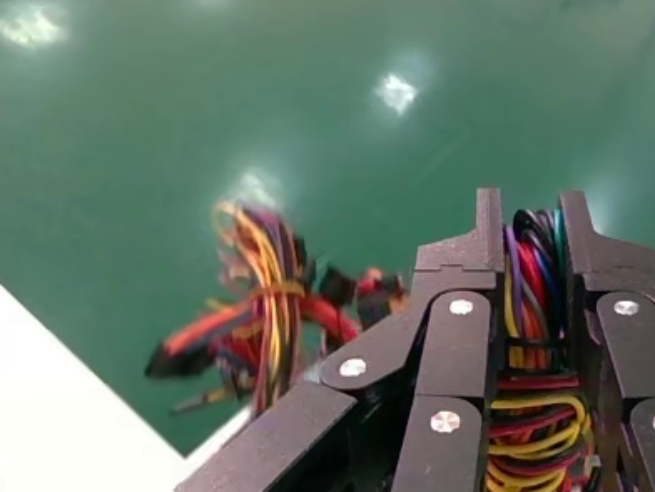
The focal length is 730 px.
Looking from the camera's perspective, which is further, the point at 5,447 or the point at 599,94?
the point at 599,94

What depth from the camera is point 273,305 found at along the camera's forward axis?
44.5cm

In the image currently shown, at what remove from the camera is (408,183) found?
83.20 inches

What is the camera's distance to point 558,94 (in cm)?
268.8

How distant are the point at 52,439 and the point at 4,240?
3.334 ft

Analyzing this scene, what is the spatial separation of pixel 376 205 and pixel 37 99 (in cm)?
86.5

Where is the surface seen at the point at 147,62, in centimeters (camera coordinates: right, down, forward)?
(-48.4, -51.1, 213.8)

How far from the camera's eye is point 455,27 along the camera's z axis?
279.3 centimetres

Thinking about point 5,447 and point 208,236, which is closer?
point 5,447

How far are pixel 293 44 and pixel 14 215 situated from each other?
1063mm

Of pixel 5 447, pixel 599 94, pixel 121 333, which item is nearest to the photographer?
pixel 5 447

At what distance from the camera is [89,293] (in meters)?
1.62

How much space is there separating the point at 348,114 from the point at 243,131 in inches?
13.72

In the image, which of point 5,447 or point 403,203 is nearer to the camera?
point 5,447

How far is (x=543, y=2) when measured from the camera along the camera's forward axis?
10.530 ft

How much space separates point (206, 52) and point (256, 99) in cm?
22.9

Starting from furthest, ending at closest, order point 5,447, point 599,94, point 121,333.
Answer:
point 599,94 > point 121,333 > point 5,447

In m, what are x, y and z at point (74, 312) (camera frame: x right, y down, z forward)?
(-0.486, 0.127, 1.585)

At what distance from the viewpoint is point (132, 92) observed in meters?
2.04

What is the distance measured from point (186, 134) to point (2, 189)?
0.45m

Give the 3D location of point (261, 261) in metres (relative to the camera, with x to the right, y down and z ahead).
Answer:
(-0.037, 0.009, 0.455)

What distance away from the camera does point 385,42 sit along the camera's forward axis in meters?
2.57

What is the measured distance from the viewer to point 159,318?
5.311 feet
